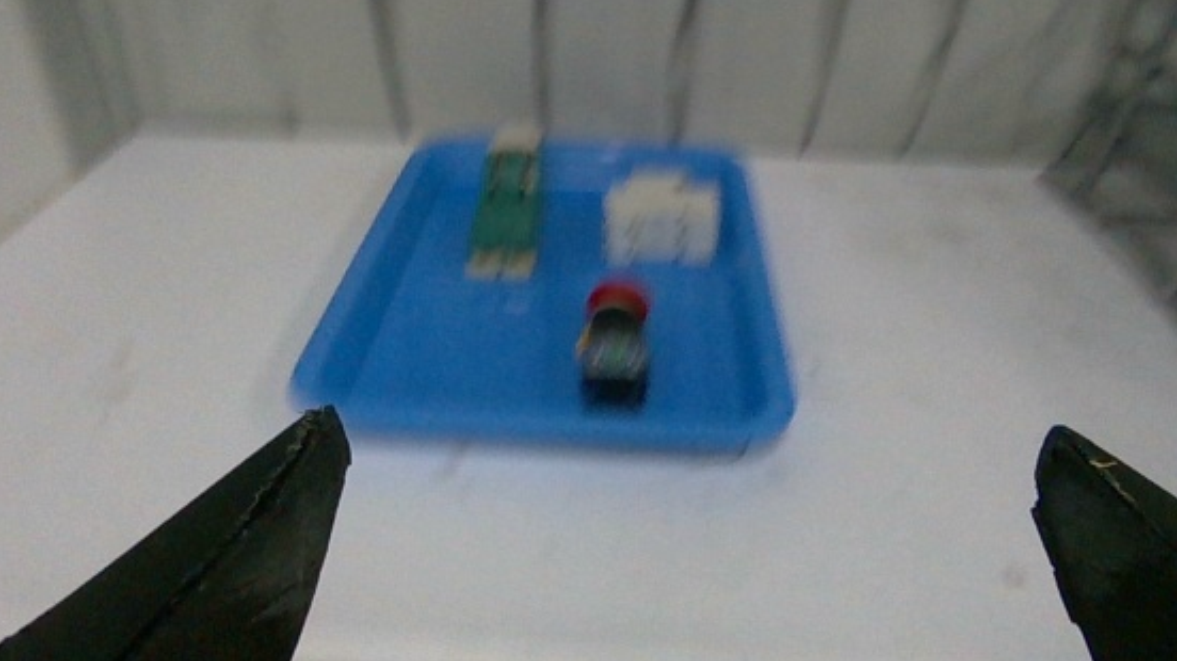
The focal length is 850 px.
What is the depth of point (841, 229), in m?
0.638
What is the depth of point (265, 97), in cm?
73.3
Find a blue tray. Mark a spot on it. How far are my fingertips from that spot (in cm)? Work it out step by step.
Where the fingertips would meet: at (672, 418), depth ≈ 10.2 cm
Blue tray: at (421, 348), depth ≈ 50.9 cm
Forward = object depth − fingertip depth = 50.9 − 10.2 = 40.7 cm
Right of the fingertips ≈ -11.5 cm
Down from the fingertips ≈ 4.4 cm
Distance = √(forward² + right² + down²) = √(40.7² + (-11.5)² + 4.4²) = 42.5 cm
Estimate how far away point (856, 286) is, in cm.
57.8
